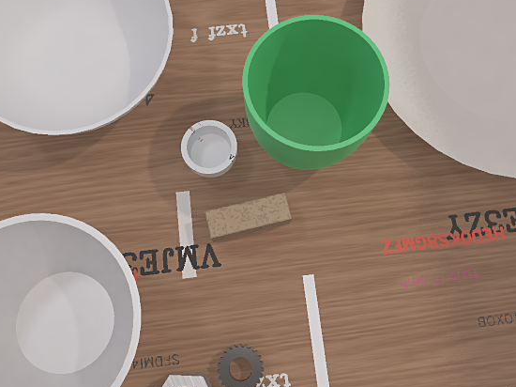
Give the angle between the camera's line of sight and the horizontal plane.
78°
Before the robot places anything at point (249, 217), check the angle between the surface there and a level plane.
0°
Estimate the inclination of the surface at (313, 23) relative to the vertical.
2°
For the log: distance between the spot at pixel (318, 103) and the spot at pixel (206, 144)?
94 millimetres
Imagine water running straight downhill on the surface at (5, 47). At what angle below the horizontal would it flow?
48°
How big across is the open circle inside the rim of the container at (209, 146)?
33 millimetres
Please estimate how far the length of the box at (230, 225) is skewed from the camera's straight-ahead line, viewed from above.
76°
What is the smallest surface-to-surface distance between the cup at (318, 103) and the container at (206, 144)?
16 millimetres
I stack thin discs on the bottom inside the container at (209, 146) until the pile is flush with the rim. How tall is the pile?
16 millimetres
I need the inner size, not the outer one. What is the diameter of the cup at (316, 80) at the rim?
85 millimetres
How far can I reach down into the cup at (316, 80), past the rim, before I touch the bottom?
88 millimetres
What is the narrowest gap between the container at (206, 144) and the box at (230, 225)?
27 millimetres
